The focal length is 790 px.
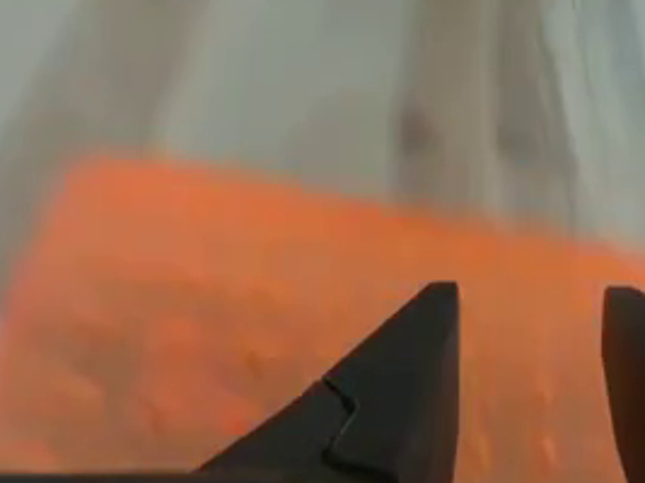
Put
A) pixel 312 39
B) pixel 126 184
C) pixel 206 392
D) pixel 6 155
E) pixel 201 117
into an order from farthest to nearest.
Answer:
pixel 312 39, pixel 201 117, pixel 6 155, pixel 126 184, pixel 206 392

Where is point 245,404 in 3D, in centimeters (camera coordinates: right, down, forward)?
(-1.5, 3.3, 16.8)

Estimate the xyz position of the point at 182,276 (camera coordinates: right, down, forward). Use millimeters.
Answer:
(-30, 7, 183)

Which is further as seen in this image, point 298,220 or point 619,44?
point 619,44

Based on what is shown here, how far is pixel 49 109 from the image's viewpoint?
28.5 centimetres

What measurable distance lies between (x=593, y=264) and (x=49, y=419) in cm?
13.4

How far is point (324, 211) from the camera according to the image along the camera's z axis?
200 millimetres

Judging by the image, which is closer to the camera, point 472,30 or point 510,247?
point 510,247

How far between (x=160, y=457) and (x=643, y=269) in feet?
0.433

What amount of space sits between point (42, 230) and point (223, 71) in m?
0.144

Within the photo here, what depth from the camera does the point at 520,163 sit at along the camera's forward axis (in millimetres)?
317

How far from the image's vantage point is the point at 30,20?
0.306 m

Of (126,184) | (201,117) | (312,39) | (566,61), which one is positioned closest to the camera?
(126,184)

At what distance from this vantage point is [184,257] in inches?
7.31

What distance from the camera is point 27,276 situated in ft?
0.582

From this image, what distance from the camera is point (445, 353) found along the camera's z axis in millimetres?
84

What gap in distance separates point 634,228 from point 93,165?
8.40 inches

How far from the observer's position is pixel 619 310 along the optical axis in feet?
0.311

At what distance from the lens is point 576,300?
19.8cm

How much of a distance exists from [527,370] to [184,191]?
92 mm

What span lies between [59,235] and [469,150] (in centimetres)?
17.9

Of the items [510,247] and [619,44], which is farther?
[619,44]

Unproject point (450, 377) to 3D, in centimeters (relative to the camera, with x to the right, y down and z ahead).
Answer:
(1.4, 1.5, 8.7)
